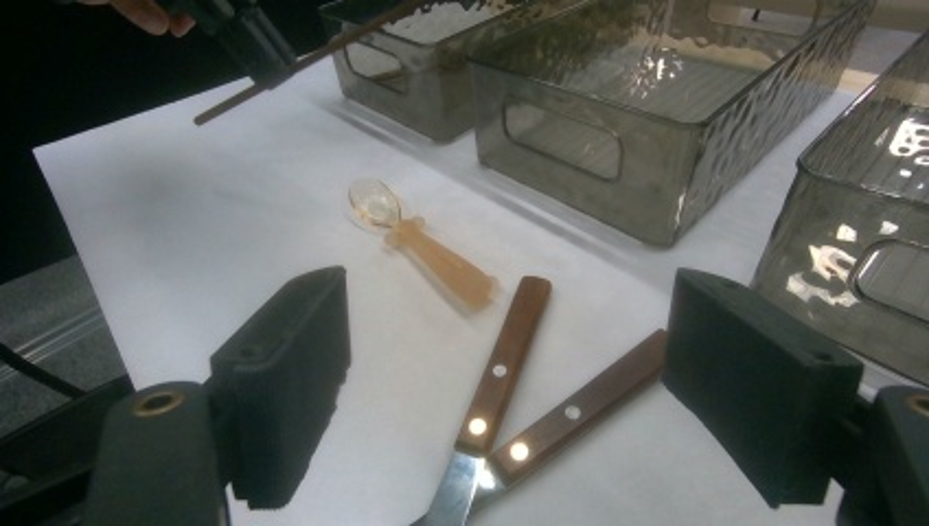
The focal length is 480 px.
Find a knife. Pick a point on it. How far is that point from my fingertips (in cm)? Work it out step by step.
Where the fingertips would meet: pixel (501, 291), depth ~ 11.2 cm
Knife: pixel (634, 371), depth ~ 19.9 cm
Ahead = object depth - fingertip depth = 19.9 - 11.2 = 8.7 cm
Right of the fingertips ~ 6.3 cm
Down from the fingertips ~ 3.9 cm
Distance = sqrt(ahead**2 + right**2 + down**2) = sqrt(8.7**2 + 6.3**2 + 3.9**2) = 11.4 cm
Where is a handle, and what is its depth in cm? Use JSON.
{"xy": [531, 301], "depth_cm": 23.4}
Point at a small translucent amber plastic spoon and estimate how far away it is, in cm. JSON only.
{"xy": [375, 202], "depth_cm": 32.3}
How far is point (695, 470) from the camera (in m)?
0.178
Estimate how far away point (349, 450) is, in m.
0.198
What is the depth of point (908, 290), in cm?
22.5
